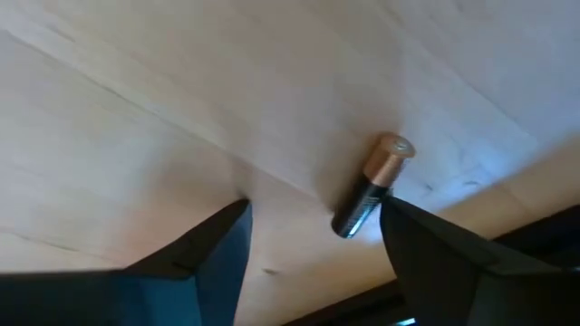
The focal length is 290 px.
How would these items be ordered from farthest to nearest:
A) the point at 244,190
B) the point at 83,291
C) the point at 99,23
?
the point at 244,190, the point at 99,23, the point at 83,291

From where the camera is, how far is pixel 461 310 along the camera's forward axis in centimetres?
6.4

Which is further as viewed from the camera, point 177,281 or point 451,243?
point 451,243

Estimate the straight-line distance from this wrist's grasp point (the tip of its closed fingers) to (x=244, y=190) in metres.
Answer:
0.03

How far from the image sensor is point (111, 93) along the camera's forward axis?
0.239 ft

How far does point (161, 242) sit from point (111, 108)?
0.273ft

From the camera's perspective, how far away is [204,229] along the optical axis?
75mm

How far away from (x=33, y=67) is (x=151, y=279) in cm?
6.1

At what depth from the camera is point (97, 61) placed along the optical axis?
67 millimetres

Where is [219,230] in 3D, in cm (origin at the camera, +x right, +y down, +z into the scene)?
(-1.8, 1.7, 7.4)

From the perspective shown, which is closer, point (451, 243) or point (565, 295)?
point (565, 295)

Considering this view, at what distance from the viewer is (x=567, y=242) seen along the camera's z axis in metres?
0.13

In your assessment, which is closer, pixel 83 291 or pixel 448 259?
pixel 83 291

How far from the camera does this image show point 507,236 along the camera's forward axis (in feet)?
0.46

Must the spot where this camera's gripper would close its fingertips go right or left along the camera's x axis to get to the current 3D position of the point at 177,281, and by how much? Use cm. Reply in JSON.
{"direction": "left", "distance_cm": 2.9}

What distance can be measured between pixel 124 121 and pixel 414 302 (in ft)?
0.31

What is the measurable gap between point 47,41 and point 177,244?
5.3cm

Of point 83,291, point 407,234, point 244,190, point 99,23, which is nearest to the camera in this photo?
point 83,291

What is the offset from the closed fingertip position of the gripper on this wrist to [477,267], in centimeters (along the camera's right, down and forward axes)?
(2.8, 0.3, -5.0)

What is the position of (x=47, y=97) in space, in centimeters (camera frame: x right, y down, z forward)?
(-6.1, -1.6, 7.3)

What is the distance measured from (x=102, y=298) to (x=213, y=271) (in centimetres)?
3.1

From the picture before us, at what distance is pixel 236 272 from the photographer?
0.08 m

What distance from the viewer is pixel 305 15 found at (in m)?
0.06

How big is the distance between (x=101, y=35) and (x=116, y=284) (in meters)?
0.06

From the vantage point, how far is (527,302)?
0.05 meters

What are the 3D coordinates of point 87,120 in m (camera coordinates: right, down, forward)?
(-0.054, -0.011, 0.078)
